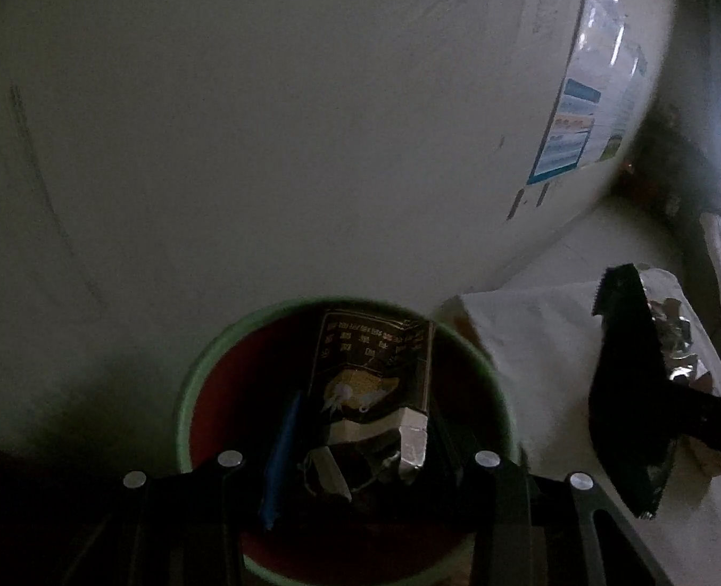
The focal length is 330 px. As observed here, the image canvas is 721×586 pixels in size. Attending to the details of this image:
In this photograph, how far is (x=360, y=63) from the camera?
9.63 inches

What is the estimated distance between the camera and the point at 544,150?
598 millimetres

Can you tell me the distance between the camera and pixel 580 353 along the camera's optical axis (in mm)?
290

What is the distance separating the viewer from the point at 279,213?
30.6 cm

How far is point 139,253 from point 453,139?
392 mm

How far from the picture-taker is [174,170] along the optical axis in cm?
20.9

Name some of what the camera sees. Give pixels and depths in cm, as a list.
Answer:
- poster [572, 129]: 62.5 cm
- dark wrapper [375, 379]: 10.0 cm

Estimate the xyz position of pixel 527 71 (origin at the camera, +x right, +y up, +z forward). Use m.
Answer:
(0.264, 0.362, 0.383)

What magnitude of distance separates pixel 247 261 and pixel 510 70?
45.0 centimetres

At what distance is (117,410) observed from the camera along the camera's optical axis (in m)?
0.291

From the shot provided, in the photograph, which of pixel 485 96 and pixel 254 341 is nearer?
pixel 254 341

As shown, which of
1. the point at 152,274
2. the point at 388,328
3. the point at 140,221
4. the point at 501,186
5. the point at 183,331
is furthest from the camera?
the point at 501,186

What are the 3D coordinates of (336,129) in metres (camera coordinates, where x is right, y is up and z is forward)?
(-0.023, 0.156, 0.282)

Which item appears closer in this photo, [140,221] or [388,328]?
[388,328]

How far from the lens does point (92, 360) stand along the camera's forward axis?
24.0 cm

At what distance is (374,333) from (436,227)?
43.3cm

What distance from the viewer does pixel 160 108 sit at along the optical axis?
171mm

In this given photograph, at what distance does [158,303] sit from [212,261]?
0.223 ft
